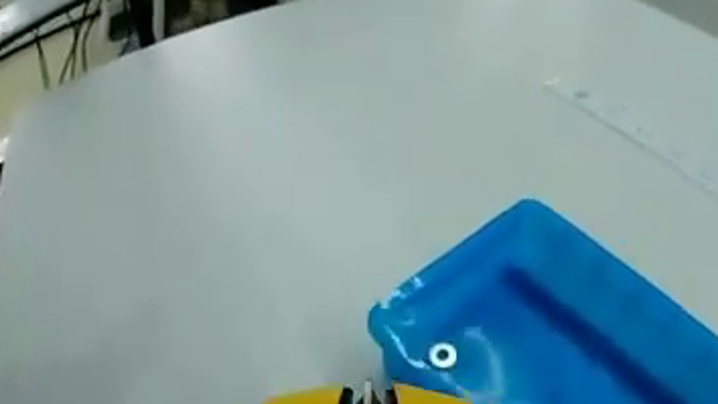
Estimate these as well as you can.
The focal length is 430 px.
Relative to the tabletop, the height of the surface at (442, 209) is 0.000m.
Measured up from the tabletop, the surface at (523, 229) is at 0.038m.
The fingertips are 0.088m off the tabletop.
